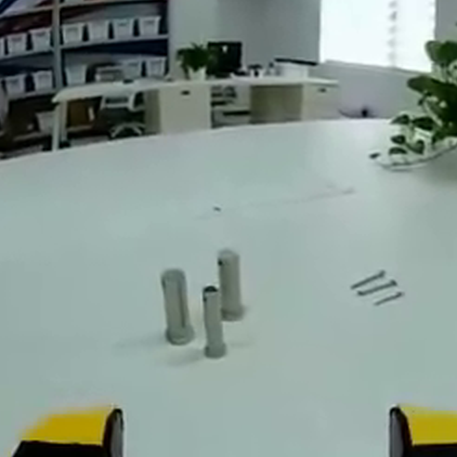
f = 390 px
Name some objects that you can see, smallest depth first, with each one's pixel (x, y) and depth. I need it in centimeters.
gray cylinder: [214, 348], 31.4 cm
gray cylinder: [179, 329], 32.6 cm
gray cylinder: [233, 309], 35.8 cm
white desk: [179, 104], 295.5 cm
white storage bin: [39, 38], 410.0 cm
white storage bin: [71, 32], 424.8 cm
white storage bin: [43, 80], 433.9 cm
white storage bin: [97, 30], 436.7 cm
white storage bin: [77, 75], 448.3 cm
white storage bin: [155, 67], 484.6 cm

